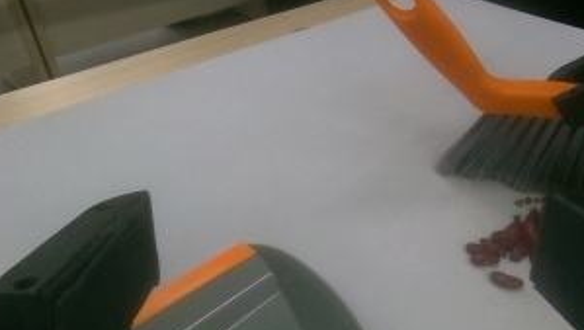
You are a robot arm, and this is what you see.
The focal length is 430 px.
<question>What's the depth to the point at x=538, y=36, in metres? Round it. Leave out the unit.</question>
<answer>0.51</answer>
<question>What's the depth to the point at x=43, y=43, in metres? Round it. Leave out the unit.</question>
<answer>1.32</answer>
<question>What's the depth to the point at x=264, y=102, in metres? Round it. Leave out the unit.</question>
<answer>0.37</answer>
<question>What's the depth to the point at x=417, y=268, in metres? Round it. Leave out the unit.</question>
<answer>0.23</answer>
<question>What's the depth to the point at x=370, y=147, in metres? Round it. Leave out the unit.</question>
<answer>0.32</answer>
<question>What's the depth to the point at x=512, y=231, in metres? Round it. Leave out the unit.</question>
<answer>0.26</answer>
